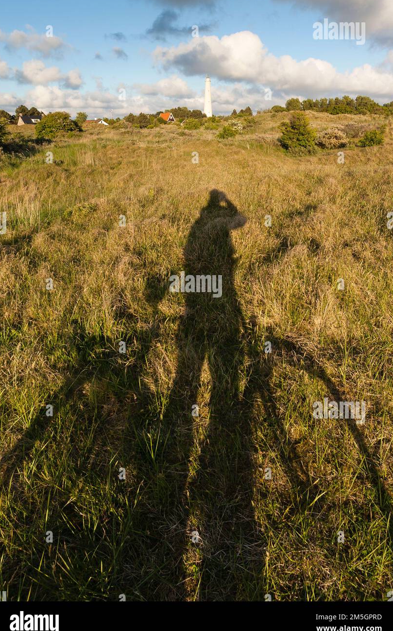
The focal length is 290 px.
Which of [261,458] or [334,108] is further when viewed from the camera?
[334,108]

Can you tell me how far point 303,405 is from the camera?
234 centimetres

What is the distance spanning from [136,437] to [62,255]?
3829 millimetres

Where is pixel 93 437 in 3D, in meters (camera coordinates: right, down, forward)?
(-0.76, 0.90, 2.20)

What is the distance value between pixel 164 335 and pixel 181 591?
2087 millimetres

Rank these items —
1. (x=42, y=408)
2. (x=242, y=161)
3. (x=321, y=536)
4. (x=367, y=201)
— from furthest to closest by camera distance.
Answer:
(x=242, y=161), (x=367, y=201), (x=42, y=408), (x=321, y=536)

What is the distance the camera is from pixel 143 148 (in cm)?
1592

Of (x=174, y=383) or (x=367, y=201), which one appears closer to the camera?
(x=174, y=383)

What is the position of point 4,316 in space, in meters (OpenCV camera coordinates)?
(-2.24, 0.01, 3.40)

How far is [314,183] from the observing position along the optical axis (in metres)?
9.26

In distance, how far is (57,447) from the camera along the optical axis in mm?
2084

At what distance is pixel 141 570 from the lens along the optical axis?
1542 mm

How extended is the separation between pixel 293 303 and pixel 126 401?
221 cm

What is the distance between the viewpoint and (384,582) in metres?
1.50

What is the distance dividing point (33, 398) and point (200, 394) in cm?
137

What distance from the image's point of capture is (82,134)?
1001 inches

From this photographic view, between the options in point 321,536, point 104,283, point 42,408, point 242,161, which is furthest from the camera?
point 242,161

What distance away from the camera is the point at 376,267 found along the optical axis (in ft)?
13.4

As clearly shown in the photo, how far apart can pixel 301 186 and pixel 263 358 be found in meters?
8.03

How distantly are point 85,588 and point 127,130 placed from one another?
3447cm

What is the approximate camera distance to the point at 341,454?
79.4 inches

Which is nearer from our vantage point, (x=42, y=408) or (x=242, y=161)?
(x=42, y=408)

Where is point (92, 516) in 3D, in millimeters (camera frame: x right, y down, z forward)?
(-602, 1161, 1724)
